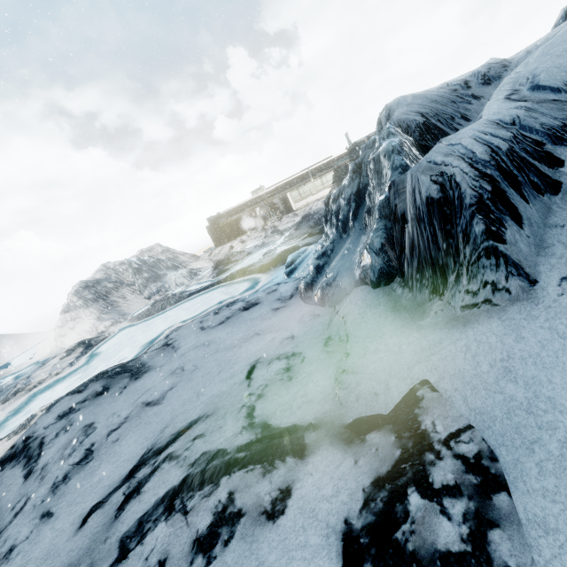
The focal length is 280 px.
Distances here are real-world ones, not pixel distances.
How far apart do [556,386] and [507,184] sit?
306cm

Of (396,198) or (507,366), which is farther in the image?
(396,198)

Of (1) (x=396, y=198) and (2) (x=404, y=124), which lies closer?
(1) (x=396, y=198)

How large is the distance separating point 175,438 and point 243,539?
348 centimetres

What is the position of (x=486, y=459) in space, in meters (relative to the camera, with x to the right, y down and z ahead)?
(2.12, 1.83, 2.95)

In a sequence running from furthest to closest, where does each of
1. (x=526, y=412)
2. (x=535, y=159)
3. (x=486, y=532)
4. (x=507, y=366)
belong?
(x=535, y=159) > (x=507, y=366) > (x=526, y=412) > (x=486, y=532)

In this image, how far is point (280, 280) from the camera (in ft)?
49.3

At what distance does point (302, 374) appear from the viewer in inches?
259

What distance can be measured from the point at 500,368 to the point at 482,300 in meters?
1.24

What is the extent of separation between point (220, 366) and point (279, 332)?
85.0 inches

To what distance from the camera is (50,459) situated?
8.02 metres

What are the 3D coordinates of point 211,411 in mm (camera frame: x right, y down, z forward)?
(-1728, 3064, 6785)

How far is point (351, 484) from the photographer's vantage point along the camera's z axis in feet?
11.7

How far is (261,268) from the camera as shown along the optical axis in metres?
19.9

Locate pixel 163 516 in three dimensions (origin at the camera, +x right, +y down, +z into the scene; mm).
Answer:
(-1791, 3484, 4230)

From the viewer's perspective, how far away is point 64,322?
27.3 metres

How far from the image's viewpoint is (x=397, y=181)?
597cm

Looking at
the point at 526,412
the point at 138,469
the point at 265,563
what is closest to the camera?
the point at 526,412

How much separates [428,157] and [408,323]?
3215mm

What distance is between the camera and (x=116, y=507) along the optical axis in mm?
5254

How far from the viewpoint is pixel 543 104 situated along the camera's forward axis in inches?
207

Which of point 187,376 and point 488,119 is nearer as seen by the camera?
point 488,119

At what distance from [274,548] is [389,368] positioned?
9.89 feet
